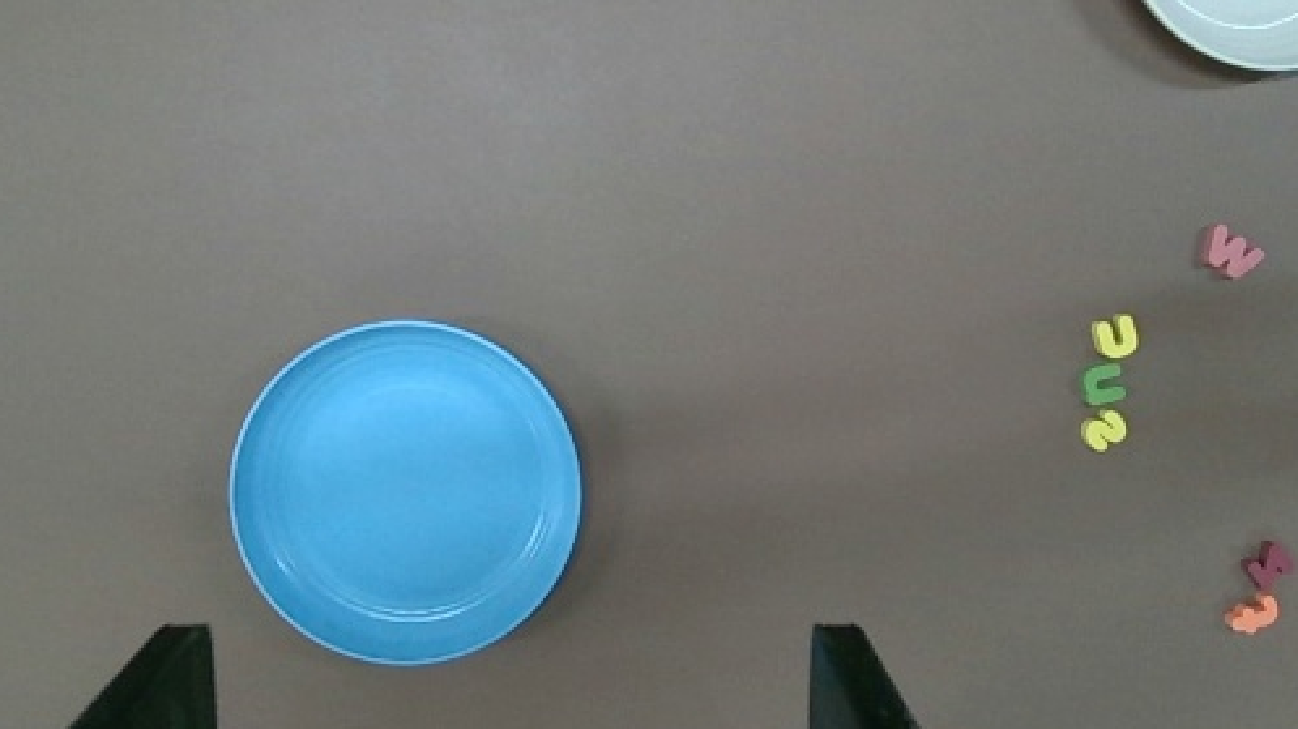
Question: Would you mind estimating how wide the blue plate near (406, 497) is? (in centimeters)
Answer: 19.7 cm.

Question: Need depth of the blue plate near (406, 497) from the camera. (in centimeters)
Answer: 59.2 cm.

